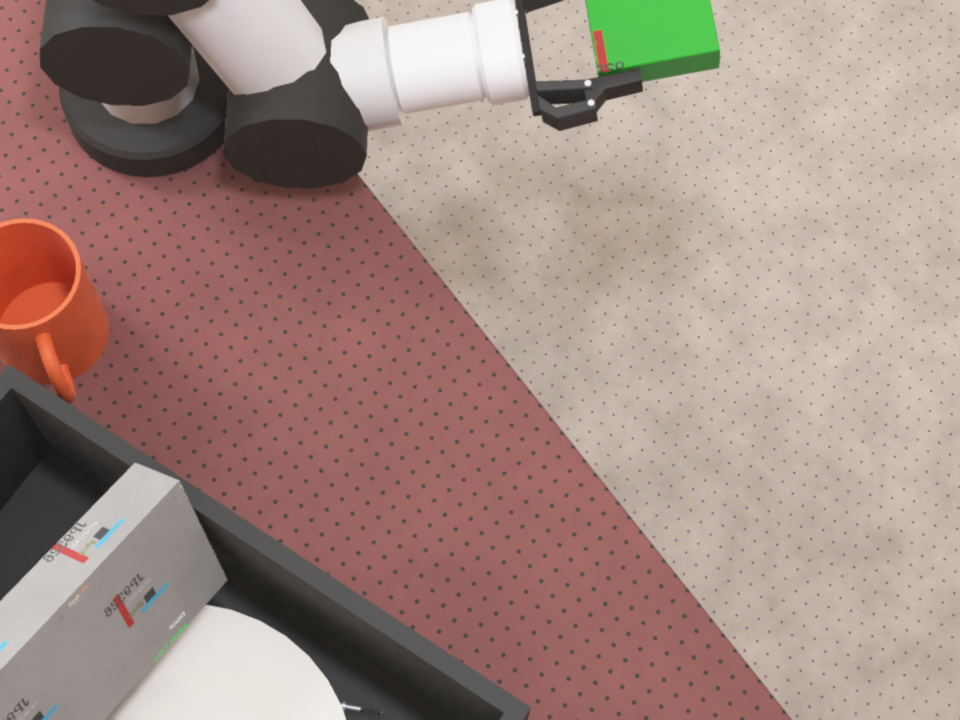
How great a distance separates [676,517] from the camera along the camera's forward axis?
1.914 metres

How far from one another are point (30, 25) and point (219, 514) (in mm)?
489

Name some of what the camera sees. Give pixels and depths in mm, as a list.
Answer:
- mug (36, 294): 1220 mm

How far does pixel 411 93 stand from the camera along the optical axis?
1.175 meters

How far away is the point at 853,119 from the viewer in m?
2.116

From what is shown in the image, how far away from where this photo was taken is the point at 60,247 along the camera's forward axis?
115.9 centimetres

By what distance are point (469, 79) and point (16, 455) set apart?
406 millimetres

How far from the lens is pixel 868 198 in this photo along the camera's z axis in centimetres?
207.4

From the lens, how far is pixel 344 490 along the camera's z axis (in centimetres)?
117.2

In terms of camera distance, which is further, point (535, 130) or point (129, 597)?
point (535, 130)

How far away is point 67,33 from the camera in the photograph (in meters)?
1.098

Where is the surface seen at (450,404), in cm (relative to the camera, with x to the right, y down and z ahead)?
(-2.1, 3.2, 119.7)

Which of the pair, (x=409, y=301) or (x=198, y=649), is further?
(x=409, y=301)

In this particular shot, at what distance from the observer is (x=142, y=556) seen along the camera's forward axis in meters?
1.006

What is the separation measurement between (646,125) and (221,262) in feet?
3.232

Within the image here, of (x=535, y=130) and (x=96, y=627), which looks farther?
(x=535, y=130)

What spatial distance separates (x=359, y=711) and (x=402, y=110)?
1.382 feet

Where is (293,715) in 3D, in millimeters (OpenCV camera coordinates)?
(-117, 223, 1043)
